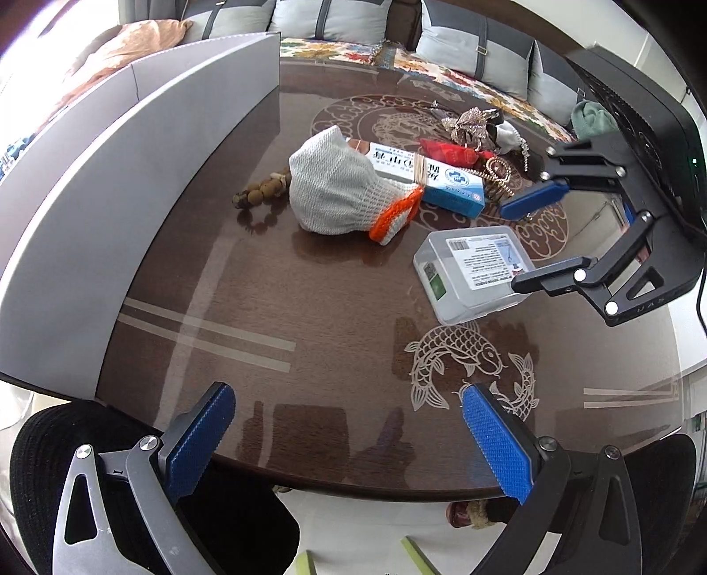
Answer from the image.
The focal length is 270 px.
**Question:** Find out if the spot at pixel (412, 147) is farther than 190 mm from the camera
**Answer:** yes

**Question:** Between the spot at pixel (393, 136) and the blue-and-white carton @ (437, 177), how far is it? Measure in millimeters.
**Answer:** 114 mm

**Question:** At which pixel can you see a round table, and how far away, in millimeters?
**Answer:** (309, 309), 172 mm

**Question:** Quick one: depth of the spot at pixel (125, 193)? Measure in millimeters.
**Answer:** 129 mm

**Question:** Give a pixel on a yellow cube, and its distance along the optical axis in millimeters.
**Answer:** not visible

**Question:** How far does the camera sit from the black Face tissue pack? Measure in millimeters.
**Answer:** can't see any black Face tissue pack

